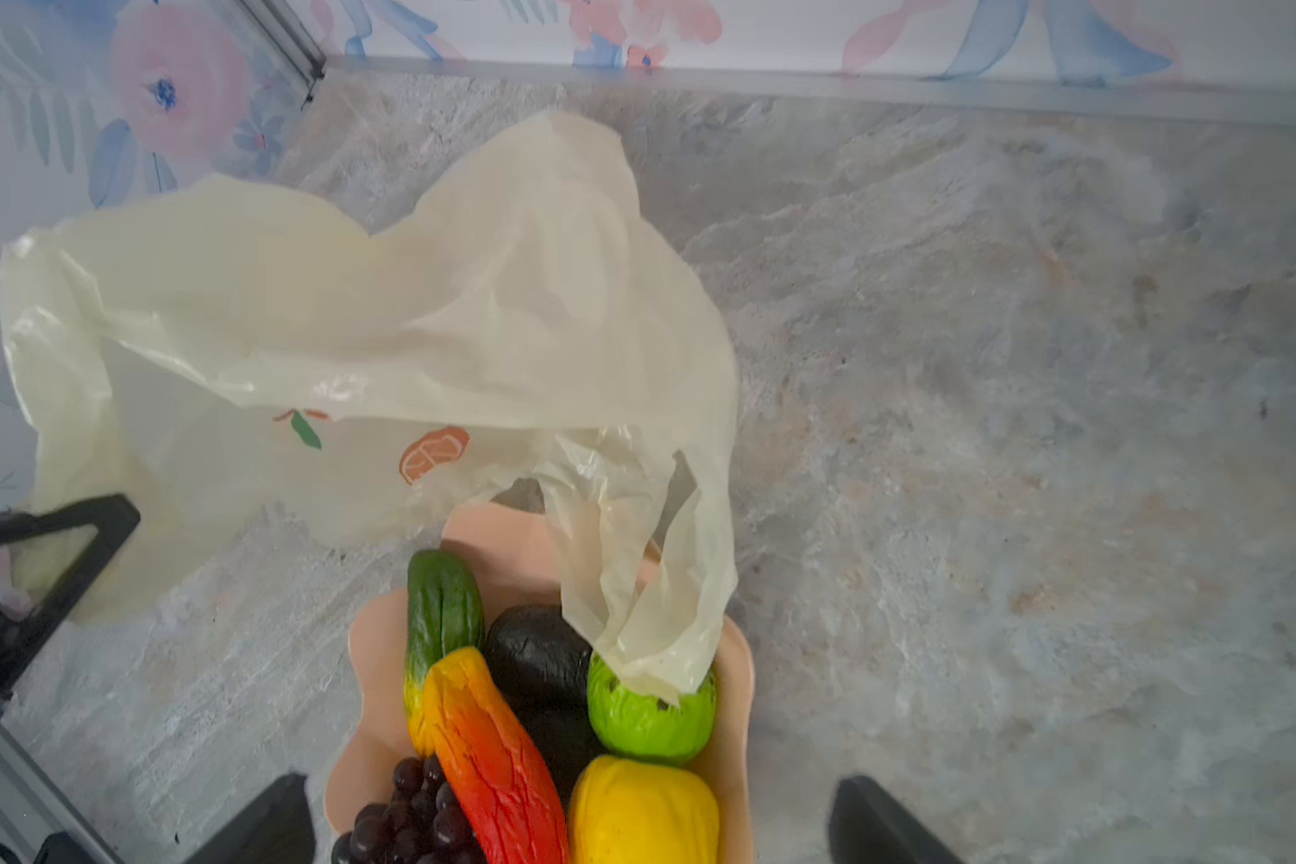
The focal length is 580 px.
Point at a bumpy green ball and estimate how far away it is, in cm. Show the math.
Pixel: (650, 721)
Endpoints: (588, 702), (714, 720)
Apparent size = √((714 − 588)² + (720 − 702)²) = 127 px
Physical size ≈ 6.1 cm
Depth = focal length × physical size / apparent size = 580 × 6.1 / 127 = 27.9 cm
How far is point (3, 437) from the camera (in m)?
0.540
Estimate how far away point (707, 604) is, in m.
0.230
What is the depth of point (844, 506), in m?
0.350
